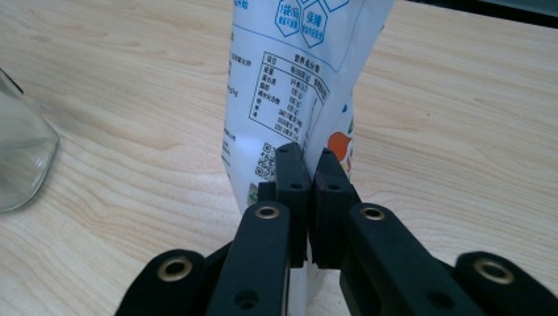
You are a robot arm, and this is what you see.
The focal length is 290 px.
Depth-wise, which is further back, the nutrition table seen at column 296, row 79 or the surface at column 303, row 177?
nutrition table seen at column 296, row 79
What's the distance to the surface at column 15, row 82 from the camera position? Use millimeters. A rough figure will do. Just the number.
273
What's the depth to the surface at column 50, row 227? Use millimeters. A rough figure will do. Just the number.
180
Less than 500 millimetres between the lens and the surface at column 534, row 34? True or false?
True
Could you estimate how far the surface at column 379, row 105 is from the camera? Use millimeters. A rough figure will do. Just the number.
247
How far away from the viewer does the surface at column 359, row 287 sit? Use millimeters. A rough figure will do. Just the number.
66
